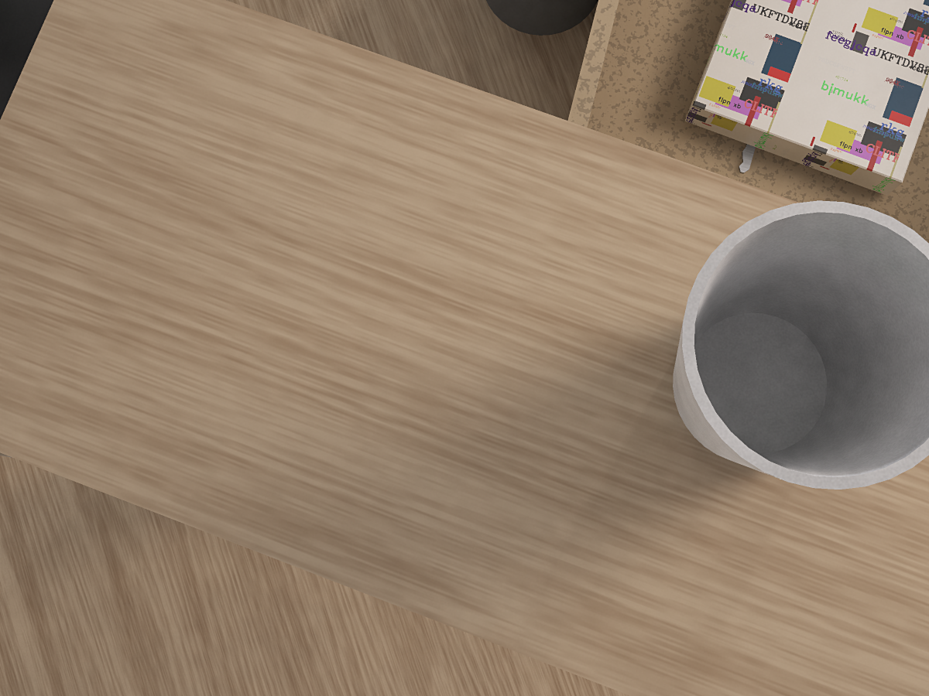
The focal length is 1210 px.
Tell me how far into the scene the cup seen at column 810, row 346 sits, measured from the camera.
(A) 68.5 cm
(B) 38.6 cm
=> B
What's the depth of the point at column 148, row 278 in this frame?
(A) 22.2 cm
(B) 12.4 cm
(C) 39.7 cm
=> C
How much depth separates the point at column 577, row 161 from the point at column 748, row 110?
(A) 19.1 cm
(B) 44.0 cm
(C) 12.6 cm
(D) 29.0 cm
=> D
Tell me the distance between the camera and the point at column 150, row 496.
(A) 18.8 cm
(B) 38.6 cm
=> B
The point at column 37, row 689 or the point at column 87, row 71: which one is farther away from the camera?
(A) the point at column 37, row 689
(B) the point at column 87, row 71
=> A
